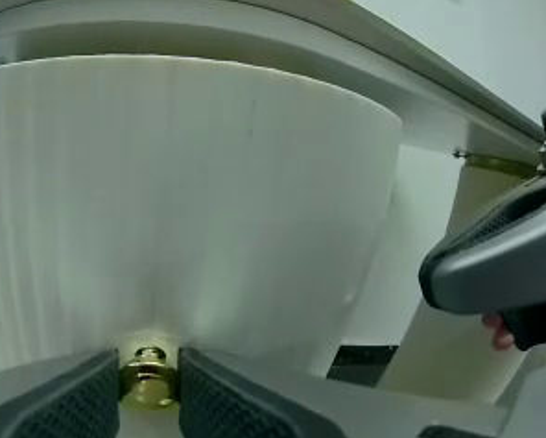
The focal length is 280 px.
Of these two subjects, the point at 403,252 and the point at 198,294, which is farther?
the point at 403,252

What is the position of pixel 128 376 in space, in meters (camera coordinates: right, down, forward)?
(-0.049, 0.061, 0.088)

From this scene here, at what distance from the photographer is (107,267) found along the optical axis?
0.092 metres

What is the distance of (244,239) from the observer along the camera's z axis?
112 mm

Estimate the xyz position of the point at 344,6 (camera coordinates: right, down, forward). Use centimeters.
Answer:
(4.9, -11.5, 14.5)

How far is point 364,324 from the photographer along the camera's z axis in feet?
3.416

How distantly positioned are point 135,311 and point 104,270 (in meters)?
0.021

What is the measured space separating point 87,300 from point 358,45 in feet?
0.721

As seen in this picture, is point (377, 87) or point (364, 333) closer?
point (377, 87)

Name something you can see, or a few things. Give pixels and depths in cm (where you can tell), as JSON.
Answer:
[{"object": "ribbed white curved drawer", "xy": [168, 191]}, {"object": "brass knob", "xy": [150, 376], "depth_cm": 9.1}]

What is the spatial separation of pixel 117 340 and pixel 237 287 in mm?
54

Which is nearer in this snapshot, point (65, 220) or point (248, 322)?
point (65, 220)

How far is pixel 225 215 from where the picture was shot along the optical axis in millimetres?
106

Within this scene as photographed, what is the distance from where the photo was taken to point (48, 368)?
0.199ft

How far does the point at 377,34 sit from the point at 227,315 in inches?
7.33

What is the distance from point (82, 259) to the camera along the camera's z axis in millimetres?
88

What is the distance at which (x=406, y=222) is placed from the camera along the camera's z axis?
956 mm

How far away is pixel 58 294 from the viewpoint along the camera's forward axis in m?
0.086
